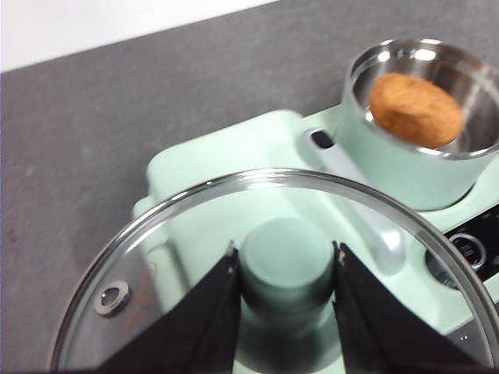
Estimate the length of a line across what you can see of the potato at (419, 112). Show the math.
Actual size ≈ 9.3 cm
Endpoints: (371, 88), (459, 132)
Size in the image = √((459 − 371)² + (132 − 88)²) = 98 px
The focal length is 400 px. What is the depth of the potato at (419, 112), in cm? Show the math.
Depth = focal length × actual size / size in the image = 400 × 9.3 / 98 = 38.0 cm
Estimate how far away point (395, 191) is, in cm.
37.1
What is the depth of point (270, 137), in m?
0.397
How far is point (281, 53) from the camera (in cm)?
62.2
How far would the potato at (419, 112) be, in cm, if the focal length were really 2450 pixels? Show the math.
Depth = focal length × actual size / size in the image = 2450 × 9.3 / 98 = 232.5 cm
